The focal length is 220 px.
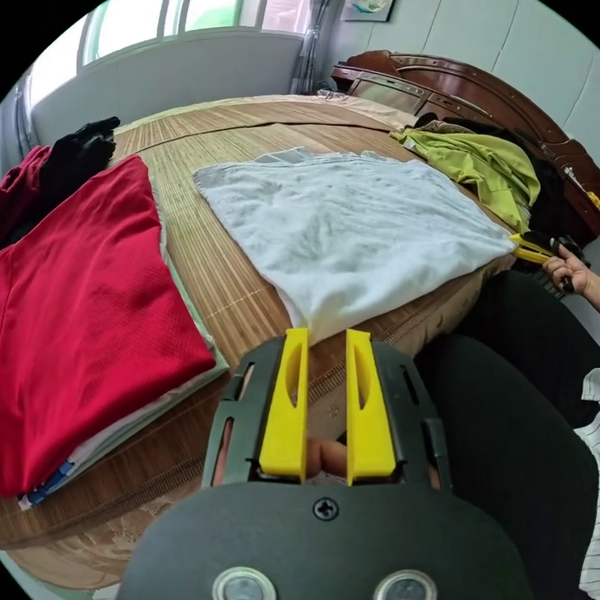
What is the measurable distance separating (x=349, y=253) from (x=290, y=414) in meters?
0.260

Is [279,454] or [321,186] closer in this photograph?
[279,454]

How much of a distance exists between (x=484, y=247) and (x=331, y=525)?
1.830 ft

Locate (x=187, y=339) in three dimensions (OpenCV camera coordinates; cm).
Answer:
(-9.7, 3.1, 17.8)

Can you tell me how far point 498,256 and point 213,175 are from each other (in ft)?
2.115

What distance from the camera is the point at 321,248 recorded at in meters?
0.301

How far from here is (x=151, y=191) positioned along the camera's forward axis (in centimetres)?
30.3

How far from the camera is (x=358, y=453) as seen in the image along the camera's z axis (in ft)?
0.188

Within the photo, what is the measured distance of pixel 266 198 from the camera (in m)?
0.381

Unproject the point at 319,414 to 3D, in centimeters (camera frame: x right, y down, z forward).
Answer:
(2.0, 12.5, 22.3)

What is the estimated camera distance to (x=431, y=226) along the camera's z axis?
0.399 m

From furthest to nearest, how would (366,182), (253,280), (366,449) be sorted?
(366,182)
(253,280)
(366,449)

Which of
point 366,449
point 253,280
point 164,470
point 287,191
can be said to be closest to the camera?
point 366,449

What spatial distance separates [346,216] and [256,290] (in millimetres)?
207

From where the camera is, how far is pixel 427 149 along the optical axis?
77.8 cm

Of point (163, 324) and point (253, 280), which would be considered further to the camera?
point (253, 280)

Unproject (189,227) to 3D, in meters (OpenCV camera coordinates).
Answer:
(-0.187, -0.126, 0.351)

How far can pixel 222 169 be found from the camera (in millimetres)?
421

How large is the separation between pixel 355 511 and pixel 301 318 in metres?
0.202

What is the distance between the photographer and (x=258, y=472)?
0.056m

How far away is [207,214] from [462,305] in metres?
0.502

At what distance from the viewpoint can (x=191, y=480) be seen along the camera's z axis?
0.151m

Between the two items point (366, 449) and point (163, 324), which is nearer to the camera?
point (366, 449)
